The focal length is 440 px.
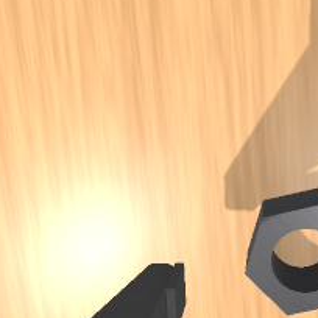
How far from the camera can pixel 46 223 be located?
16.1 cm

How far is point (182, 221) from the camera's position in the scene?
14.9cm

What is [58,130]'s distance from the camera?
15.3 cm

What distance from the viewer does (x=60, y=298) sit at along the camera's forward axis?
0.545ft

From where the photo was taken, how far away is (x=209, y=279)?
152 millimetres

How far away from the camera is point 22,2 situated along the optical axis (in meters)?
0.146

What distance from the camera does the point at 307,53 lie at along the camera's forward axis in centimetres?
12.8

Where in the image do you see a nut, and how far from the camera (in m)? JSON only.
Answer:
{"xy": [315, 278], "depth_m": 0.133}
